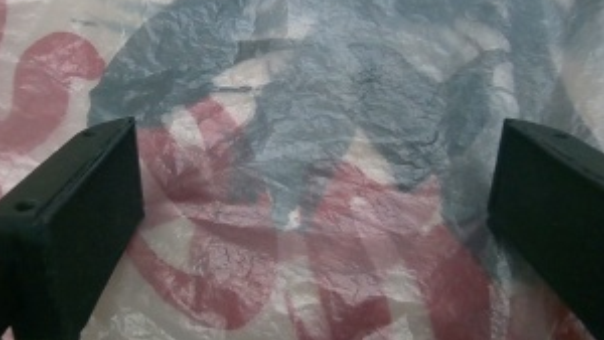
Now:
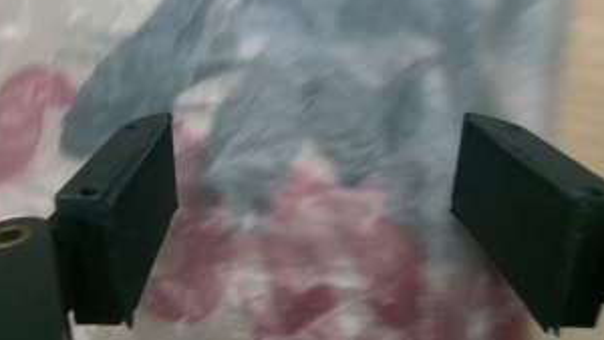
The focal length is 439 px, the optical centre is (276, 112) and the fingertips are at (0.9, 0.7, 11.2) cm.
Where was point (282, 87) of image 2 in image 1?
[333, 74]
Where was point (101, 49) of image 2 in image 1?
[136, 17]
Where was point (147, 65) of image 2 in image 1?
[184, 40]
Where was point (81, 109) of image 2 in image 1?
[112, 83]
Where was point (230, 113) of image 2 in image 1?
[275, 99]
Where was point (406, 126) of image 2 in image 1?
[470, 126]
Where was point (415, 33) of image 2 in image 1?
[481, 24]
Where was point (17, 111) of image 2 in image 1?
[41, 80]
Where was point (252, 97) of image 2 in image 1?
[300, 83]
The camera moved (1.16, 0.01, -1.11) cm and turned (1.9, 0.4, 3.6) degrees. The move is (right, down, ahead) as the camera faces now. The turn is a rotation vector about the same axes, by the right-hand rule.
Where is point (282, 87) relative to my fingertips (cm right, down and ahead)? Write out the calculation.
Same point in image 1: (333, 74)
Lens distortion: small
With the camera's turn undone = (333, 74) rotated by (-1.9, -0.4, -3.6) degrees = (328, 85)
Shift in x = 328 − 282 = 46 px
Pixels from centre = 328 − 276 = 52 px
Depth = (focal length × move right − pixels from centre × move ahead) / shift = (439 × 1.16 − 52 × (-1.11)) / 46 = (509.24 − (-57.72)) / 46 = 566.96 / 46 = 12.3 cm
Right of the camera = (x − centre x) × depth / focal length = (282 − 276) × 12.3 / 439 = 0.2 cm
Down from the camera = (y − centre y) × depth / focal length = (87 − 112) × 12.3 / 439 = -0.7 cm
Offset = (right, down, depth) − fingertips = (0.2, -0.7, 12.3) − (0.9, 0.7, 11.2) = (-0.7, -1.4, 1.1) cm
Would closing now pinch that exact spot? maybe
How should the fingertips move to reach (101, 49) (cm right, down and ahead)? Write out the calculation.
Same point in image 1: (136, 17)
Lens distortion: small
With the camera's turn undone = (136, 17) rotated by (-1.9, -0.4, -3.6) degrees = (128, 41)
Shift in x = 128 − 101 = 27 px
Pixels from centre = 128 − 276 = -148 px
Depth = (focal length × move right − pixels from centre × move ahead) / shift = (439 × 1.16 − (-148) × (-1.11)) / 27 = (509.24 − 164.28) / 27 = 344.96 / 27 = 12.8 cm
Right of the camera = (x − centre x) × depth / focal length = (101 − 276) × 12.8 / 439 = -5.1 cm
Down from the camera = (y − centre y) × depth / focal length = (49 − 112) × 12.8 / 439 = -1.8 cm
Offset = (right, down, depth) − fingertips = (-5.1, -1.8, 12.8) − (0.9, 0.7, 11.2) = (-6.0, -2.5, 1.6) cm
Would closing now pinch that exact spot? no
